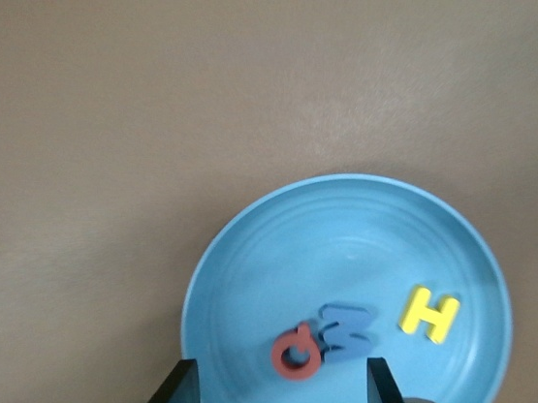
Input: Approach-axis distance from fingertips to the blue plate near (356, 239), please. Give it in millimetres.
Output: 76 millimetres.
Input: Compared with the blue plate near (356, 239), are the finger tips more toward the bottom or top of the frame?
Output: Bottom.
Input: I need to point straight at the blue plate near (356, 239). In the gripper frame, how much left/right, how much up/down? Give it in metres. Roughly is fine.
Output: 0.04 metres right and 0.05 metres up.
